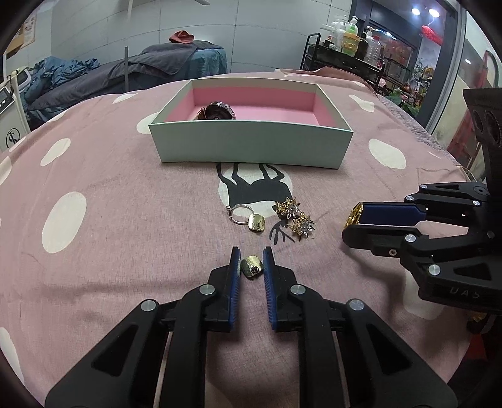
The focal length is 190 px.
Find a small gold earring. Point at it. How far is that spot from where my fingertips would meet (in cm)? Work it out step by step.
Where the fingertips would meet: at (250, 253), depth: about 13.1 cm
Small gold earring: at (251, 266), depth: about 12.0 cm
Ahead = object depth - fingertip depth = 12.0 - 13.1 = -1.1 cm
Right of the fingertips: about 0.1 cm
Down from the fingertips: about 0.6 cm
Total distance = sqrt(ahead^2 + right^2 + down^2) = sqrt((-1.1)^2 + 0.1^2 + 0.6^2) = 1.3 cm
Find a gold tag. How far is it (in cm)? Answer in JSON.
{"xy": [257, 224], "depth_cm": 14.8}
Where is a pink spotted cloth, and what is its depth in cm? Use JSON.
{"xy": [125, 220], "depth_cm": 13.5}
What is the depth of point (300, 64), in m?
1.060
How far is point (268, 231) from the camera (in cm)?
14.6
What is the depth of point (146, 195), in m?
0.155
